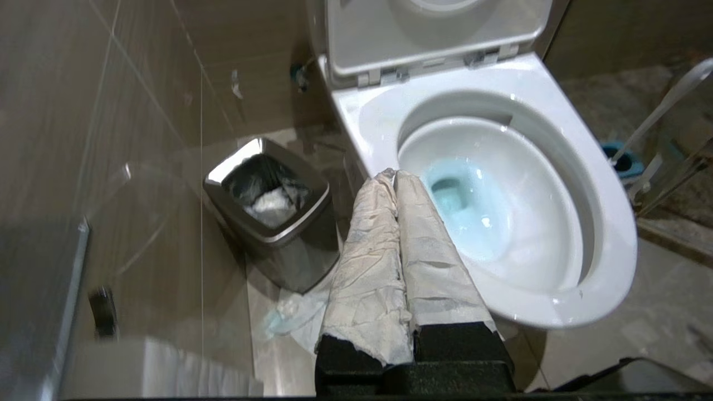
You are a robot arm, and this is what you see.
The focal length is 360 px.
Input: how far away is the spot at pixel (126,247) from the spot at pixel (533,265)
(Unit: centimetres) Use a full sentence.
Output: The distance from the spot at pixel (533,265) to the spot at pixel (126,247) is 57.5 centimetres.
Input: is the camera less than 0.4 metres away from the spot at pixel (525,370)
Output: No
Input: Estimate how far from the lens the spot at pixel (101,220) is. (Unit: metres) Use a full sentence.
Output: Measured from the camera, the spot at pixel (101,220) is 0.375 metres away.
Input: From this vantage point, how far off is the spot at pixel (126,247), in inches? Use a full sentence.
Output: The depth of the spot at pixel (126,247) is 16.2 inches.
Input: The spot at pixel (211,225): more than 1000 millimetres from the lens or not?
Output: No
